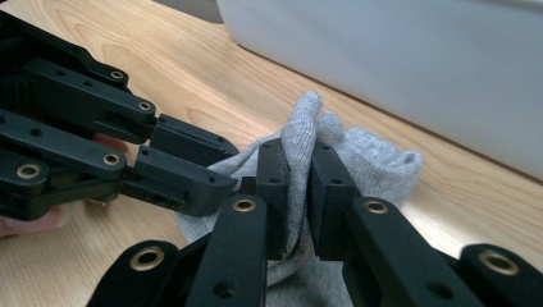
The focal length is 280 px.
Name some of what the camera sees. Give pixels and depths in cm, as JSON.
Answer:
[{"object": "sock", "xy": [374, 159], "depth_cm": 11.6}]

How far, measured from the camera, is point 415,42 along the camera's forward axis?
0.118 metres

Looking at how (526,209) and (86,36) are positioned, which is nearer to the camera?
(526,209)

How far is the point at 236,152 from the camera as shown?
124 mm

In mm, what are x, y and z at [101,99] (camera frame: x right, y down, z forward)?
(-73, -23, 119)

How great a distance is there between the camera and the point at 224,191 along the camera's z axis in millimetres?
101

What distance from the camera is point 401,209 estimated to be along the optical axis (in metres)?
0.129

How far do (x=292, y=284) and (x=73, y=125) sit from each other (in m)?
0.118

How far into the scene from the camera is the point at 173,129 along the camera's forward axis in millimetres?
117

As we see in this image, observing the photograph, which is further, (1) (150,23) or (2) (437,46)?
(1) (150,23)

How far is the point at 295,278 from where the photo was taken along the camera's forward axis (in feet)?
0.339

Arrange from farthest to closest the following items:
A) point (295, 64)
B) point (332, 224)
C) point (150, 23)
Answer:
1. point (150, 23)
2. point (295, 64)
3. point (332, 224)

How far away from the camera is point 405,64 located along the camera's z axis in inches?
5.09

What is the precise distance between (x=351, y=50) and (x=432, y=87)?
0.142 ft

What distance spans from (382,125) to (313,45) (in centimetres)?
6.1

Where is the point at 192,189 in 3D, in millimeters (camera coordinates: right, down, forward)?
(-28, 13, 98)

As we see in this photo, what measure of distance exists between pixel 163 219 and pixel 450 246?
0.136 m

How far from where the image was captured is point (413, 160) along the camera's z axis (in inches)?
4.49
